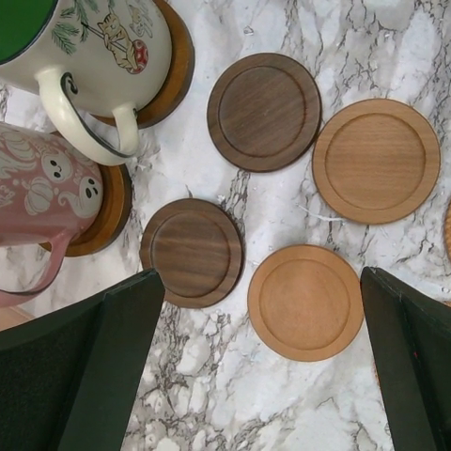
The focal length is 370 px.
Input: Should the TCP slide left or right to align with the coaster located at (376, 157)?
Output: right
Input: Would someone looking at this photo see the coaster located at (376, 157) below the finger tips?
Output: no
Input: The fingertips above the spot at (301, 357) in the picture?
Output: yes
